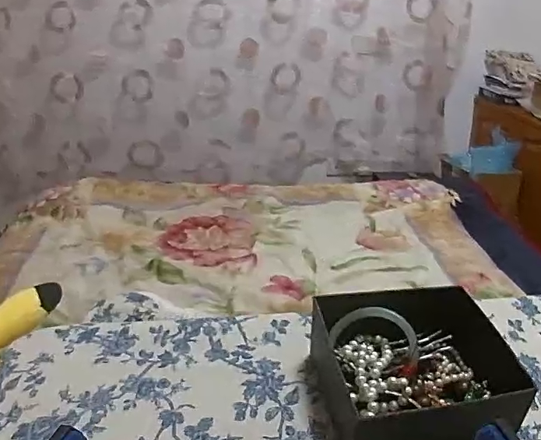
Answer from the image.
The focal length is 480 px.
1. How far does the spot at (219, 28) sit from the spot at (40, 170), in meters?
1.05 metres
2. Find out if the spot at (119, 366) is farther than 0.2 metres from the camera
yep
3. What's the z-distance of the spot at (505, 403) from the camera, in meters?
0.26 metres
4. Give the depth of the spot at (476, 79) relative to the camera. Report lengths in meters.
2.22 metres
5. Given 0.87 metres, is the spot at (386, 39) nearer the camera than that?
nope
